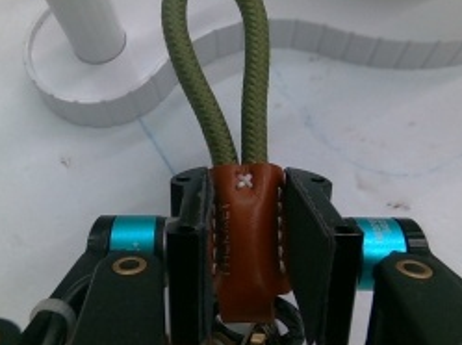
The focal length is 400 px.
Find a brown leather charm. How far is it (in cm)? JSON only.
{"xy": [249, 260], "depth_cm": 9.2}
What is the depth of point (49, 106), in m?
0.155
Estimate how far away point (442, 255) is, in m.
0.129
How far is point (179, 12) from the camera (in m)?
0.098
